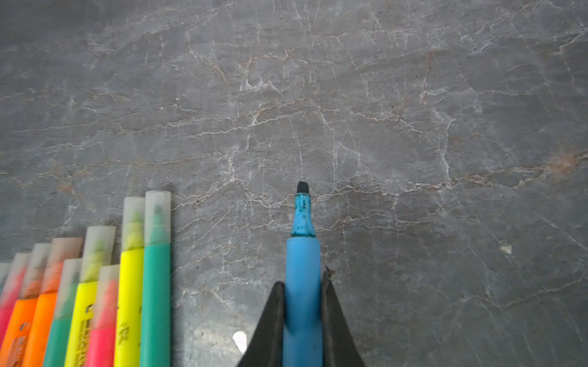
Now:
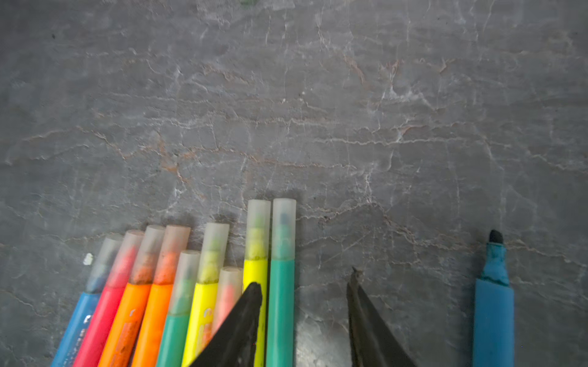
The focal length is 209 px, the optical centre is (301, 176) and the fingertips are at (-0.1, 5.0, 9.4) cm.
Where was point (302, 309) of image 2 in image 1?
[180, 287]
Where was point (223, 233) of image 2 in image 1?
[107, 235]
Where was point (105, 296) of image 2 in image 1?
out of view
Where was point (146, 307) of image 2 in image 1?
[33, 318]
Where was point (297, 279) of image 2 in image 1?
[175, 261]
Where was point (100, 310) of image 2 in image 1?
out of view
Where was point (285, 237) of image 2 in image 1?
[157, 224]
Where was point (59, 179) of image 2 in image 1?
out of view
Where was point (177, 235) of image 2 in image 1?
[65, 245]
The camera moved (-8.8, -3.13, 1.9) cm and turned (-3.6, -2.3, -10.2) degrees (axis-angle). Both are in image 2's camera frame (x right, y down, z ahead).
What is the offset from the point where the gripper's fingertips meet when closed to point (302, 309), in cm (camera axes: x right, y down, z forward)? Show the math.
Same point in image 1: (180, 287)
Lens distortion: small
Without the rotation = (180, 287) rotated by (3.6, 2.3, 10.2) degrees = (178, 247)
Shift in x = 178 - 302 = -124 px
Pixels from centre = 178 - 301 = -123 px
Depth = (focal length · move right - pixels from centre · move ahead) / shift = (209 · (-8.8) - (-123) · 1.9) / (-124) = (-1839.2 - (-233.7)) / (-124) = -1605.5 / (-124) = 12.9 cm
Right of the camera ≈ 0.0 cm
Down from the camera ≈ 7.7 cm
From the fingertips = (right, down, depth) - fingertips = (0.0, 7.7, 12.9) - (-0.1, 5.0, 9.4) = (0.1, 2.7, 3.5) cm
Is that point where the fingertips would close? no
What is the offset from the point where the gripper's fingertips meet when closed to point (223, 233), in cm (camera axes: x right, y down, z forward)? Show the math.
Same point in image 1: (107, 235)
Lens distortion: small
Without the rotation = (107, 235) rotated by (3.6, 2.3, 10.2) degrees = (118, 187)
Shift in x = 118 - 223 = -105 px
Pixels from centre = 118 - 301 = -183 px
Depth = (focal length · move right - pixels from centre · move ahead) / shift = (209 · (-8.8) - (-183) · 1.9) / (-105) = (-1839.2 - (-347.7)) / (-105) = -1491.5 / (-105) = 14.2 cm
Right of the camera ≈ -5.4 cm
Down from the camera ≈ 3.7 cm
From the fingertips = (right, down, depth) - fingertips = (-5.4, 3.7, 14.2) - (-0.1, 5.0, 9.4) = (-5.3, -1.3, 4.8) cm
Is that point where the fingertips would close? no
